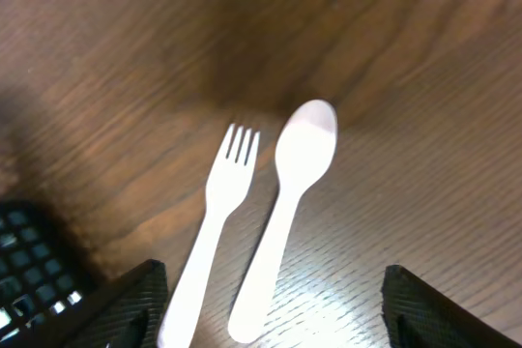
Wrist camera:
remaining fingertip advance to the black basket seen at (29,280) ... 56 mm
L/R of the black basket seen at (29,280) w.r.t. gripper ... Left
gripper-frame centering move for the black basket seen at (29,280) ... 132 mm left, then 52 mm down
